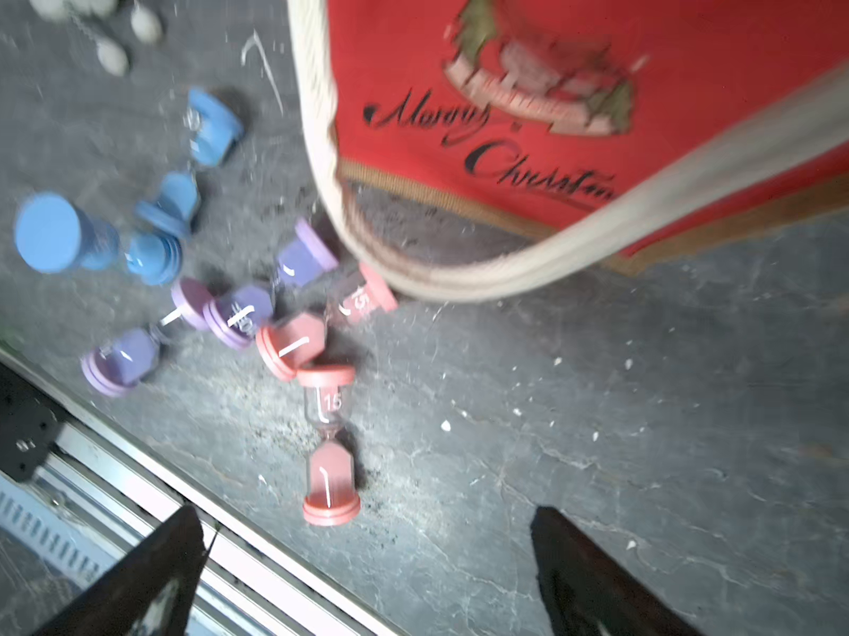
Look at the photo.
gripper line to the bag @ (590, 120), vertical (wrist cam): Up: 9.1 cm.
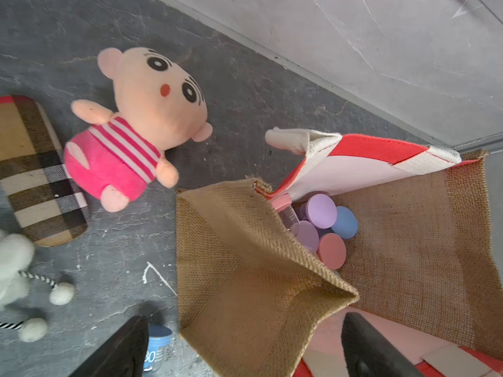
gripper line to the plaid case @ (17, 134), vertical (wrist cam): Up: 2.9 cm.
